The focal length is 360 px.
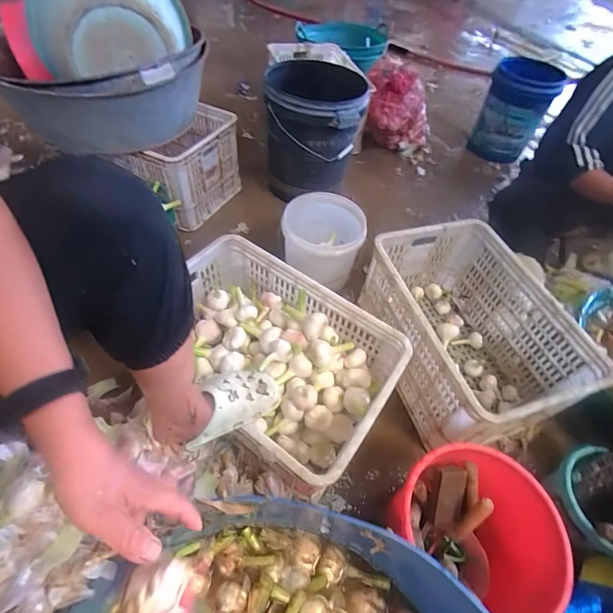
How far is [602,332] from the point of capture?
39.99 inches

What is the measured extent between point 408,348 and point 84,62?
1.080 metres

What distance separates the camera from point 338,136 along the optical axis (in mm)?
1228

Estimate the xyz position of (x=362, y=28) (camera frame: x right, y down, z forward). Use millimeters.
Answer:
(324, -1620, 2100)

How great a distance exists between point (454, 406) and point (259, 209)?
1.009m

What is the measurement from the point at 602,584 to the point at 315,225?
43.14 inches

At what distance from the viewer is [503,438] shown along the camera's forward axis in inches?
37.50

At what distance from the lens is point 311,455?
0.847 meters

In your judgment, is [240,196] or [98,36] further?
[240,196]

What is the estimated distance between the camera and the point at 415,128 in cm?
169.3

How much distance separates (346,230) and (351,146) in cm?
36.9

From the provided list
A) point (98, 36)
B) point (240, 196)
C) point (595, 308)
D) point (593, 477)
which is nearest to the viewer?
point (593, 477)

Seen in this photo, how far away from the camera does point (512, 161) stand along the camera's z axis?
1.750 m

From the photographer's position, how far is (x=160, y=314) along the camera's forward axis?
0.409 meters

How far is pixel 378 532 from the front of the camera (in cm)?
40.5

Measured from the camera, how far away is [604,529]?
67.5 cm

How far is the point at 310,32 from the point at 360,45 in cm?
53.6

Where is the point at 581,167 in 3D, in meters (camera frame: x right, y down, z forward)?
(0.784, -0.397, 1.024)

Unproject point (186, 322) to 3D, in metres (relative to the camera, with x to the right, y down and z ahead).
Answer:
(-0.158, 0.021, 0.471)

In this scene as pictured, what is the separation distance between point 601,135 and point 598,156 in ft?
0.194

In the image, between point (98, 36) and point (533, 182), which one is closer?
point (98, 36)

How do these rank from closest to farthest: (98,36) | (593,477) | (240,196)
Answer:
(593,477) → (98,36) → (240,196)

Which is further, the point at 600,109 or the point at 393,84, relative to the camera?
the point at 393,84
